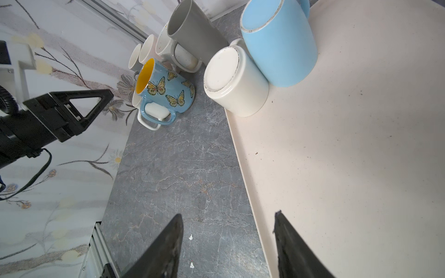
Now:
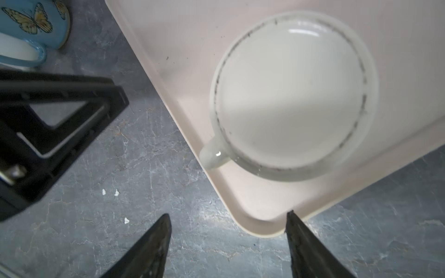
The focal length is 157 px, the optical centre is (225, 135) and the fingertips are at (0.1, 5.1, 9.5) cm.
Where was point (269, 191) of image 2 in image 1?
out of view
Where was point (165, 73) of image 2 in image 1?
[252, 163]
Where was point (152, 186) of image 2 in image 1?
[219, 250]
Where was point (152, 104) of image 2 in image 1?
[236, 182]
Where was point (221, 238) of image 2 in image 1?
out of view
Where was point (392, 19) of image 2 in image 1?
out of view
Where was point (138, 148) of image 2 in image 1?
[216, 212]
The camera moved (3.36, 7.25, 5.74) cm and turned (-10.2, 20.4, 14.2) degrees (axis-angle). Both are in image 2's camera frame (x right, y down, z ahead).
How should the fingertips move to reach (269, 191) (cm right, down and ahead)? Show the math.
Same point in image 1: out of view, so can't triangulate
Depth ≈ 15.4 cm
Right of the camera ≈ 4.3 cm
Down from the camera ≈ 5.2 cm
From the fingertips = (right, down, depth) - fingertips = (4.3, 5.2, 15.4) - (0.1, 5.1, 9.5) = (4.2, 0.1, 5.9) cm
Would the fingertips close on that exact spot? no
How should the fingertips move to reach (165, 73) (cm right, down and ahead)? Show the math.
Same point in image 1: (252, 163)
Lens distortion: small, but non-square pixels can throw off triangulation
Depth ≈ 20.3 cm
Right of the camera ≈ -7.8 cm
Down from the camera ≈ -7.4 cm
From the fingertips = (right, down, depth) - fingertips = (-7.8, -7.4, 20.3) - (0.1, 5.1, 9.5) = (-7.9, -12.5, 10.8) cm
Would the fingertips close on that exact spot? no
